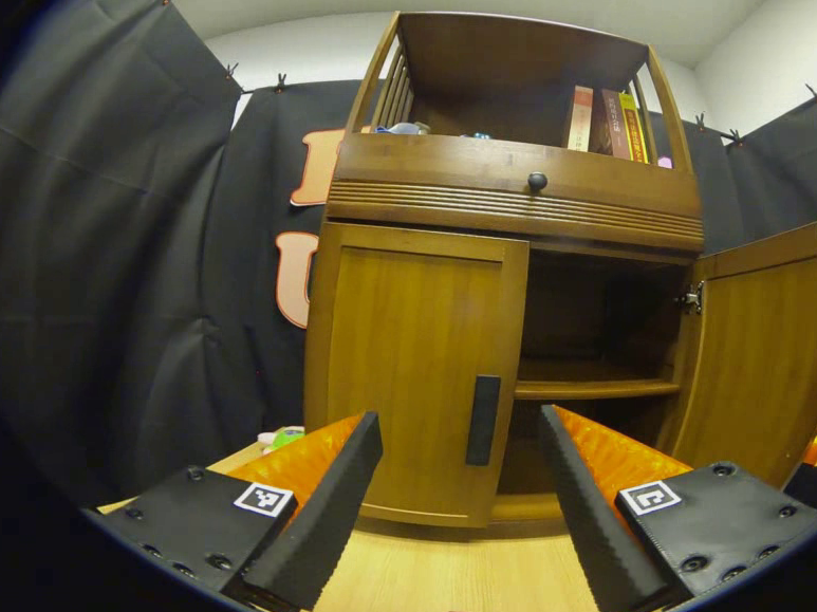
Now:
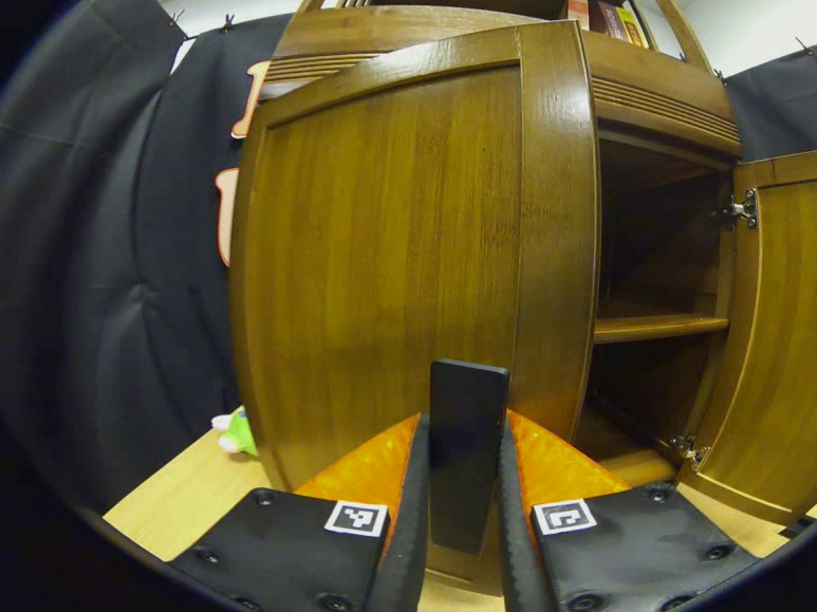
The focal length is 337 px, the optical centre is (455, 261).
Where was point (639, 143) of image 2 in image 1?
[607, 253]
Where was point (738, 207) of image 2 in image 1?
[691, 296]
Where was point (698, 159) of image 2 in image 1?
[658, 258]
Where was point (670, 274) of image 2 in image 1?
[646, 344]
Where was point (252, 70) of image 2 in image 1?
[306, 139]
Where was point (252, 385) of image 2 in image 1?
[315, 408]
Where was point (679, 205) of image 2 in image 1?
[656, 287]
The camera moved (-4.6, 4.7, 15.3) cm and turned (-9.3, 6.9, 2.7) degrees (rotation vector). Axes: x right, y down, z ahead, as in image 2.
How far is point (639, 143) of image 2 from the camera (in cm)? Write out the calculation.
In image 1: (607, 253)
Lens distortion: too large to triangulate
Depth by eye ~ 30.5 cm
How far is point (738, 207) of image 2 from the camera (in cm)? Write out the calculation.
In image 1: (691, 296)
Lens distortion: too large to triangulate
Depth by eye ~ 30.6 cm
